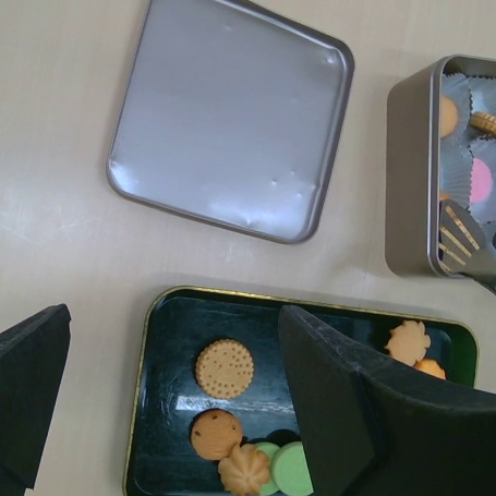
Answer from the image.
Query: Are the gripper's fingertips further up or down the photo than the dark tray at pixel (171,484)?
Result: up
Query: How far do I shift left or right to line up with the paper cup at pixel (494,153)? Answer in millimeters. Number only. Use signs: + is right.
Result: 290
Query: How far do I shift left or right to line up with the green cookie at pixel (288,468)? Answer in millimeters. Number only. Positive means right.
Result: 86
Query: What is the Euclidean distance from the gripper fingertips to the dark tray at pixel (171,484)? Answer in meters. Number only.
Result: 0.253
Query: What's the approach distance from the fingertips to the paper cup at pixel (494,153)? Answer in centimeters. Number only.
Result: 24.8
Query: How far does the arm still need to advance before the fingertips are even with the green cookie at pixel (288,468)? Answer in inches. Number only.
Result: 0.4
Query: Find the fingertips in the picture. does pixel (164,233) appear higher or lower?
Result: higher
